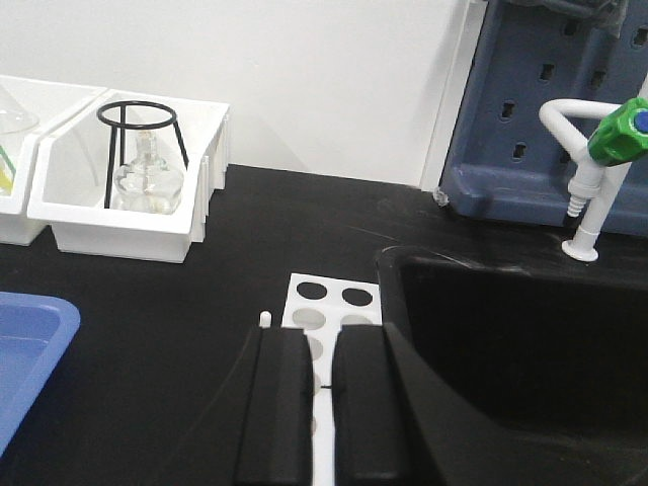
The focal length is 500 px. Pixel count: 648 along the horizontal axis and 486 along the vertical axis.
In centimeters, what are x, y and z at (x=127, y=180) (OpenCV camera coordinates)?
(-21.7, -5.2, 56.3)

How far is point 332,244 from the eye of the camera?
601 mm

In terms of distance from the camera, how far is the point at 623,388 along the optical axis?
675mm

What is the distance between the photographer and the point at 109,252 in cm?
52.6

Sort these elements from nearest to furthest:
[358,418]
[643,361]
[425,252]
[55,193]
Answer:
[358,418] < [55,193] < [425,252] < [643,361]

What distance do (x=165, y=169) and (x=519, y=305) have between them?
1.490ft

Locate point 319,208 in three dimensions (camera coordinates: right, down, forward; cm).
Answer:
(-0.3, -2.6, 67.7)

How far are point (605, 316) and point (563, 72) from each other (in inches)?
12.39

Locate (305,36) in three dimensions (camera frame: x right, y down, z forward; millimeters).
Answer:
(-22, -252, 668)

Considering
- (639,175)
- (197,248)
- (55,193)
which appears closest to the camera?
(55,193)

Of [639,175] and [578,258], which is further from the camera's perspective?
[639,175]

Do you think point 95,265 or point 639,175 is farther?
point 639,175

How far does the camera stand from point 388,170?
0.765 m

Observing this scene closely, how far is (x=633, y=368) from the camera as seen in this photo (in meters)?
0.658

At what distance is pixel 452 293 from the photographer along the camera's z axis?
0.611m

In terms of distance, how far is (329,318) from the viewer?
344 millimetres

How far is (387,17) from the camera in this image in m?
0.655

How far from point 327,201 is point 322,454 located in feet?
1.477

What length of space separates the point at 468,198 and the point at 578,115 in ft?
0.537

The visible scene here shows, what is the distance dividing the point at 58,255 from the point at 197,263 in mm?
139

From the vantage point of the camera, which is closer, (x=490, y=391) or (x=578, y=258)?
(x=578, y=258)

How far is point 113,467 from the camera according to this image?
13.23 inches

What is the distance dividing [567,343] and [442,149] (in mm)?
307
